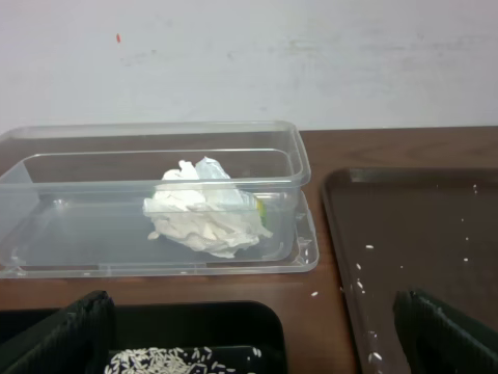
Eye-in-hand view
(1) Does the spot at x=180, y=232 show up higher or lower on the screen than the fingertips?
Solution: Higher.
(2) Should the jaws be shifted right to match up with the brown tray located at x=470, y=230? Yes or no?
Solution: Yes.
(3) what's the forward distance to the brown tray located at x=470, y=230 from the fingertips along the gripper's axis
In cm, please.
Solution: 23.8 centimetres.
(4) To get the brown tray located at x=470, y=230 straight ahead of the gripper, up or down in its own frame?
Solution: Down.
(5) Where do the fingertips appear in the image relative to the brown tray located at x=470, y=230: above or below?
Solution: Below.
